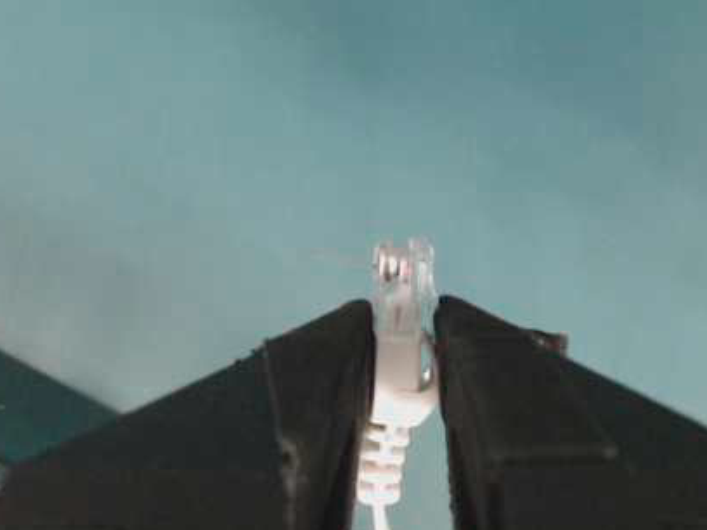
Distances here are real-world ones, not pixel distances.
The spot at pixel <264, 163> lies at a distance from the spot at pixel <622, 447> of about 5.7 in.
The distance between the lens and the spot at pixel <622, 447> is 3.5 in.
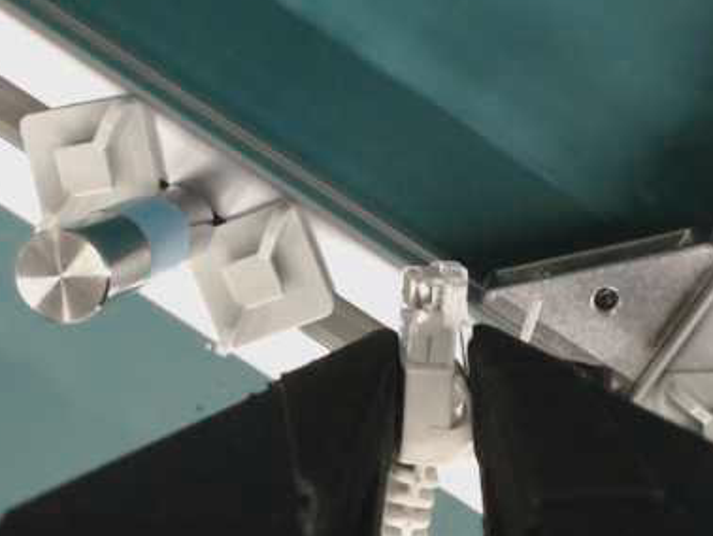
The spot at pixel <191, 525> lies at a distance from the spot at pixel <636, 519> of about 1.2 in.
The distance between the lens and the spot at pixel <191, 525> is 3.3 in.
